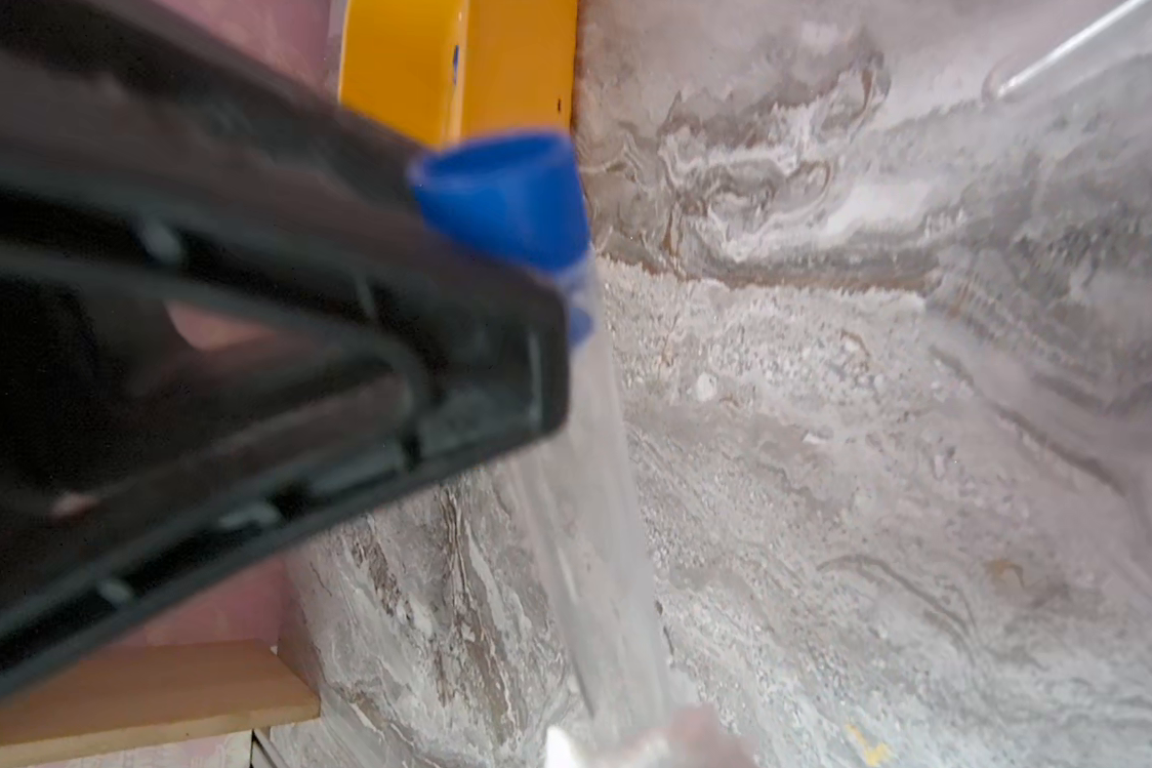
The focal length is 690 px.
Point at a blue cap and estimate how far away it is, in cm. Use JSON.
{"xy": [496, 191], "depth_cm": 6.0}
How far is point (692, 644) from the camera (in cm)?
25.8
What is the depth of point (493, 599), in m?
0.37
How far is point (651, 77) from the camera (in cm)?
29.5
